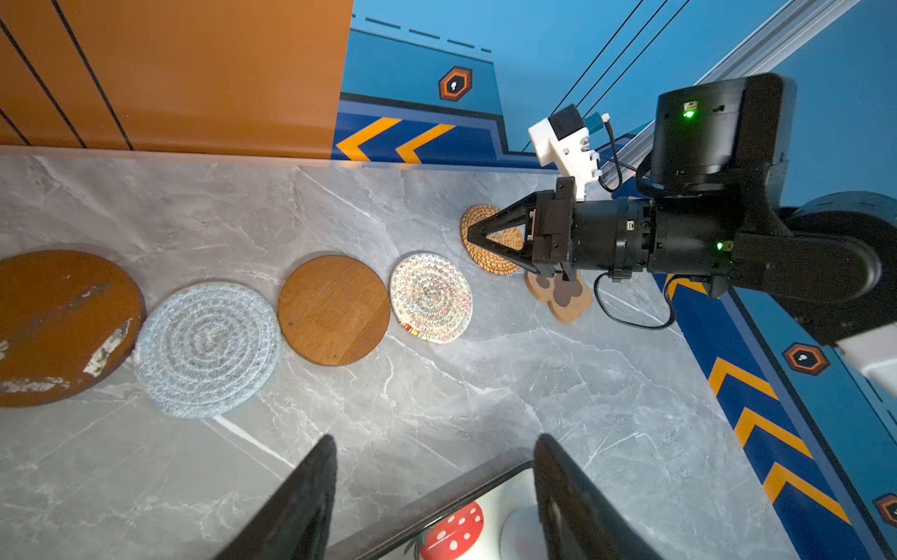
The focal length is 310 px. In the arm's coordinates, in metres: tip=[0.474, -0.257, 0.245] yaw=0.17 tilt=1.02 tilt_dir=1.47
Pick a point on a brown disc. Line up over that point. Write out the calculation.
Brown disc: at (73, 311)
Where the gripper would land: (330, 457)
Error right in the image ≈ -0.205 m
Error up in the image ≈ 0.091 m
Image right, in the arm's axes = (cos(yaw), sin(yaw)) = (cos(0.17), sin(0.17)) = (0.986, 0.169)
Image up, in the arm's axes = (-sin(yaw), cos(yaw)) = (-0.169, 0.986)
Move = error right * image right + error up * image up = -0.205 * (0.986, 0.169) + 0.091 * (-0.169, 0.986) = (-0.218, 0.055) m
Target = tip + move = (0.474, -0.257) + (-0.218, 0.055) = (0.256, -0.202) m
Distance to move = sqrt((-0.218)^2 + 0.055^2) = 0.225 m
Lined up already (within 0.02 m)? 0.225 >= 0.02, so no
